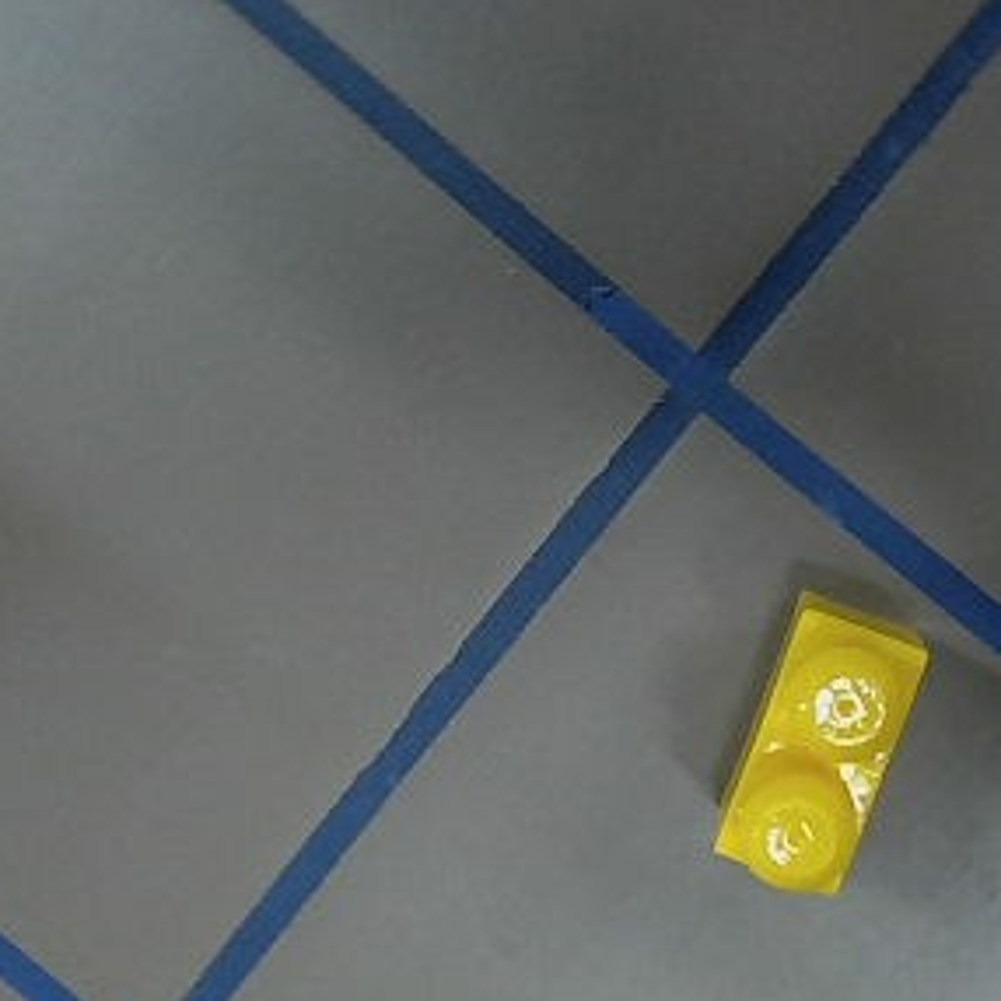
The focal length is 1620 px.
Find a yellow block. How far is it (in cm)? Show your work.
Location: (852, 670)
Opposite edges: (768, 884), (869, 616)
Apparent span = sqrt((869 - 768)^2 + (884 - 616)^2) = 286 px
Actual span ≈ 6.5 cm
Distance = focal length * actual span / apparent span = 1620 * 6.5 / 286 = 36.8 cm
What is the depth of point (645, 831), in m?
0.422
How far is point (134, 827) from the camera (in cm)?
43.6
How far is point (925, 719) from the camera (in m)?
0.412
